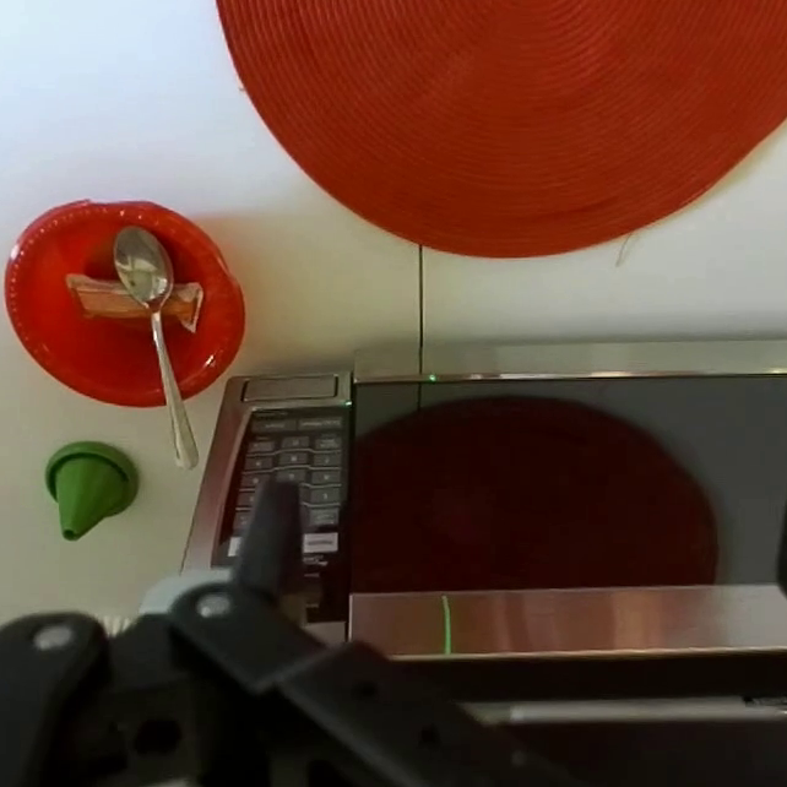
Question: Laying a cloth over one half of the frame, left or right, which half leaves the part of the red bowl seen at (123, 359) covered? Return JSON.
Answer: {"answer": "left"}

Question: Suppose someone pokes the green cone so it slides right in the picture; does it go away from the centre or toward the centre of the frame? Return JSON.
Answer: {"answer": "toward the centre"}

